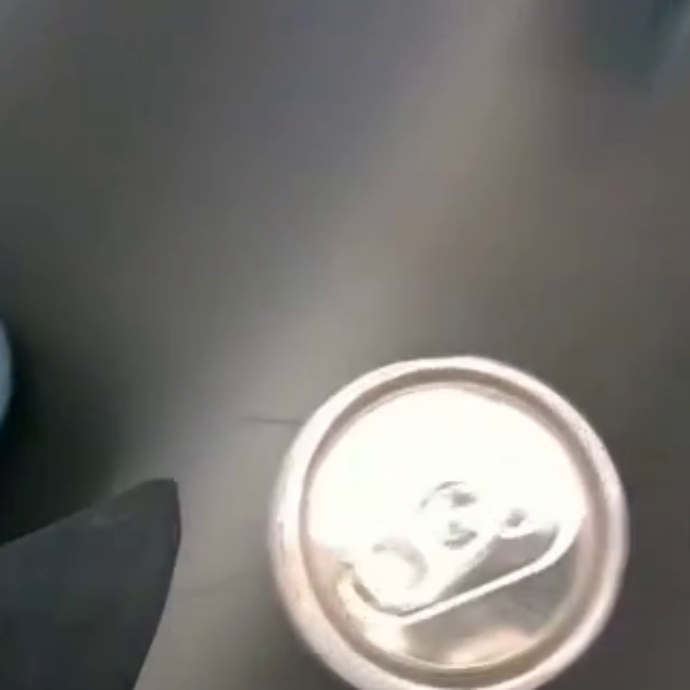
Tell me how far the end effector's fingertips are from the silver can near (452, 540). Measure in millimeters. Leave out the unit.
119
